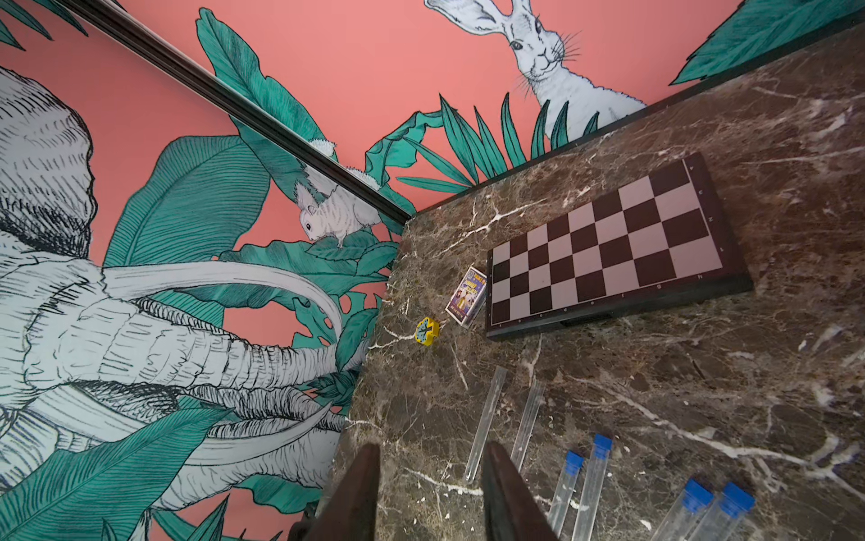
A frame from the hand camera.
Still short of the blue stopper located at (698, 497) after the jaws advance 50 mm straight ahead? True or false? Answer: true
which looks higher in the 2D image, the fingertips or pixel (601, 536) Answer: In the 2D image, the fingertips appear higher than pixel (601, 536).
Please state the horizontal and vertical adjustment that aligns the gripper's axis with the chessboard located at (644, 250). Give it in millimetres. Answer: The in-plane displacement from the gripper axis to the chessboard located at (644, 250) amounts to 227 mm to the right and 31 mm down.
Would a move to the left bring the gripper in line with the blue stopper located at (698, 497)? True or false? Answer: false
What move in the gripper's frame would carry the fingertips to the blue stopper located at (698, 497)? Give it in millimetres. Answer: Go 213 mm to the right, 163 mm down and 81 mm forward.
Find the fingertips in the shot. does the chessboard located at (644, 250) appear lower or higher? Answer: In the shot, the chessboard located at (644, 250) appears higher than the fingertips.
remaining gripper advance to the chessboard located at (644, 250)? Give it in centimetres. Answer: 23.8 cm from the fingertips.
